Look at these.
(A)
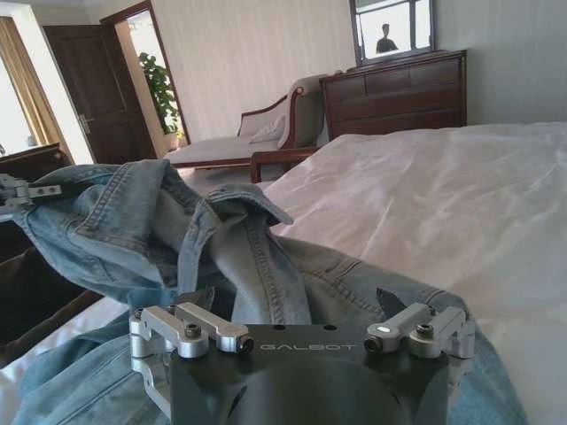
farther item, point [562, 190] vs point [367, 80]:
Point [367, 80].
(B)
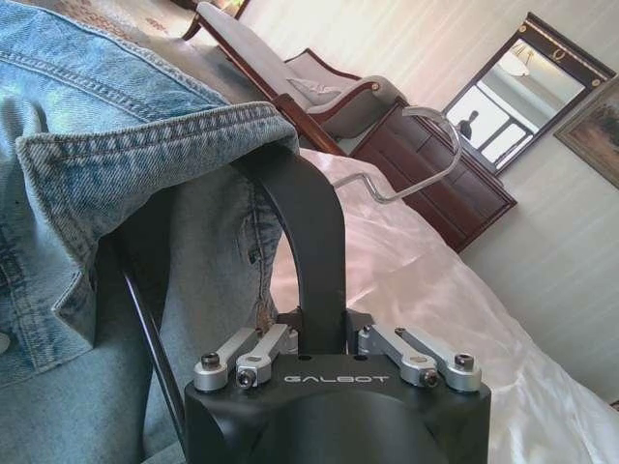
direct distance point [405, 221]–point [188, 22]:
4085 millimeters.
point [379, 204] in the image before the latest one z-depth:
827 millimeters.
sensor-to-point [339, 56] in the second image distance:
3653 millimeters.
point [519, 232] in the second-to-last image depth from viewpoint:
610 millimeters.
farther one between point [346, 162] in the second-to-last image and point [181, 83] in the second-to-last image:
Point [181, 83] in the second-to-last image.
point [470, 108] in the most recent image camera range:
3127 millimeters.
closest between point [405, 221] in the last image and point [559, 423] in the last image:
Point [559, 423] in the last image.
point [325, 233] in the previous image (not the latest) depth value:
752 millimeters.
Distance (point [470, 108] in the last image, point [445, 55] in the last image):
519 millimeters.
